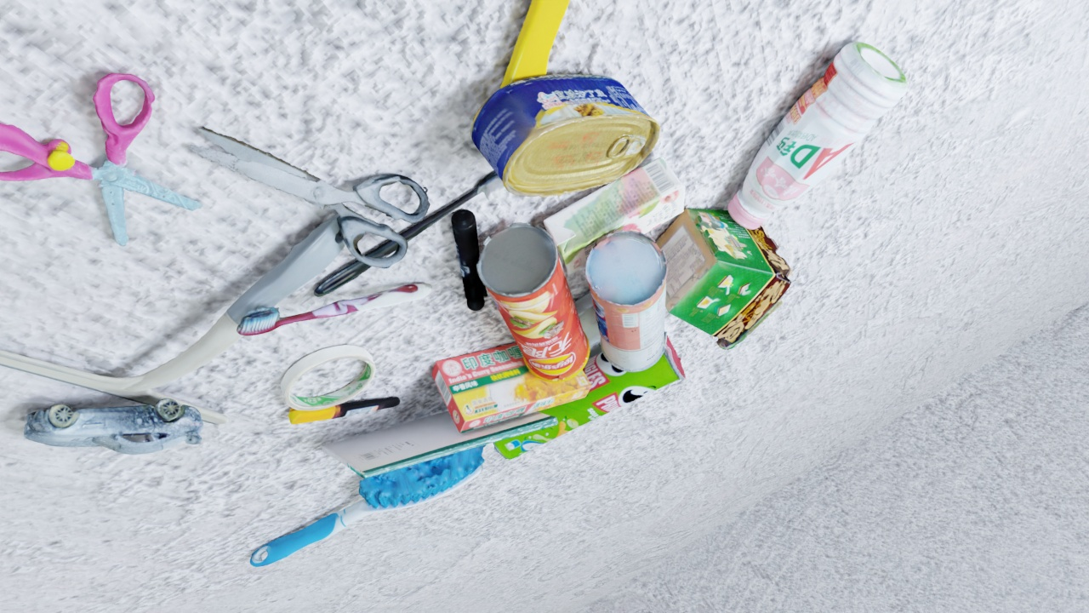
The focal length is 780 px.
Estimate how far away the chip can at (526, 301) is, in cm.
73.5
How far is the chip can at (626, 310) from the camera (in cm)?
74.7
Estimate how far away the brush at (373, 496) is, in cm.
95.4
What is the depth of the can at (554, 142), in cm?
55.9
